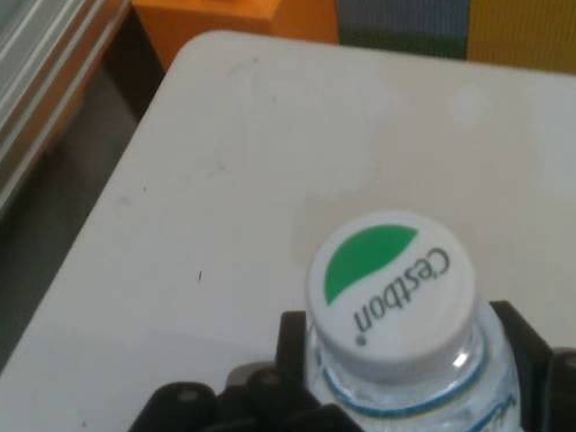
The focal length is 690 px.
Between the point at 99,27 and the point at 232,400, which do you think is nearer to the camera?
the point at 232,400

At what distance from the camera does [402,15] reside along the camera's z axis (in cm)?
74.0

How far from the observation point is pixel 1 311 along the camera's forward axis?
0.648 m

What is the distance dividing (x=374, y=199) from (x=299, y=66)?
12.6cm

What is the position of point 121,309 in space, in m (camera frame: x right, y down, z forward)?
(-0.100, 0.056, 0.415)

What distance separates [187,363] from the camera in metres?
0.391

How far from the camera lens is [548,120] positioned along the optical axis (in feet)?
1.423

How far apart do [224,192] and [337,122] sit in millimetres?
88

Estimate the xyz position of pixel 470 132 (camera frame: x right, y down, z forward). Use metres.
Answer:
(0.114, -0.052, 0.439)

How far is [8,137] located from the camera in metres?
0.591

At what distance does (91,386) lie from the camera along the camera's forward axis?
393 millimetres

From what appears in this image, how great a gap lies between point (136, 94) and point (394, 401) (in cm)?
76.6

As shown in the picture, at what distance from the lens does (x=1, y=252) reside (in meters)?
0.648

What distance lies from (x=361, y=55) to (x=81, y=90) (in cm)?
31.5

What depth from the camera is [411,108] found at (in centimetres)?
45.7

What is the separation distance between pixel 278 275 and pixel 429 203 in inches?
3.91

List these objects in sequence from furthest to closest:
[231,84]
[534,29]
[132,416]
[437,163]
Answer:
[534,29] > [231,84] > [437,163] > [132,416]

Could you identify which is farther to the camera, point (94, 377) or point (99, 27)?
point (99, 27)

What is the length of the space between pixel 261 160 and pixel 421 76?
121 mm

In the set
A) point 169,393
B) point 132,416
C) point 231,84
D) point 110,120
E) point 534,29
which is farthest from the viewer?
point 110,120

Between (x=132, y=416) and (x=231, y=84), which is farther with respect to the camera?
(x=231, y=84)

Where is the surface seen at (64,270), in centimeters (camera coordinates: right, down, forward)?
(-14.1, 3.5, 43.6)

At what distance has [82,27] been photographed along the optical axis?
0.649 m
